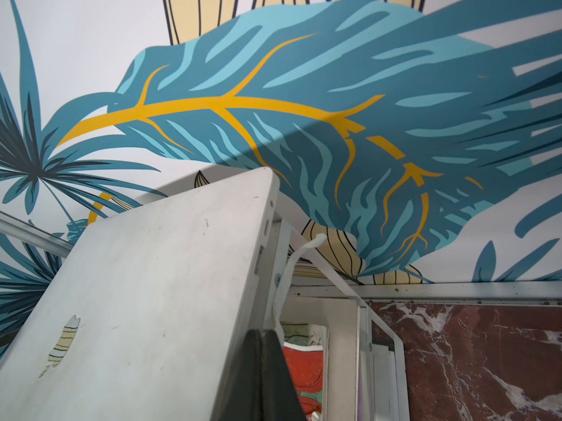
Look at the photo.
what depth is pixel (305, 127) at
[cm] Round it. Approximately 23 cm.
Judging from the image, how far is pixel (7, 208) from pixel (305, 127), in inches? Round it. Approximately 27 in.
